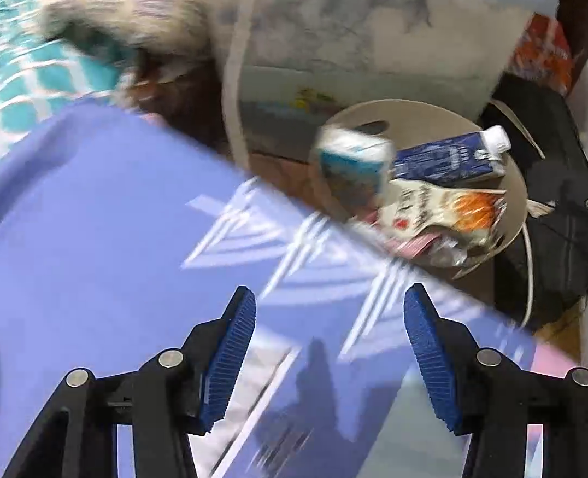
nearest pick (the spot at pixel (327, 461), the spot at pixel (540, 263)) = The spot at pixel (327, 461).
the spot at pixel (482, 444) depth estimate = 4.8 cm.
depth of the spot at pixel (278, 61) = 40.2 cm.
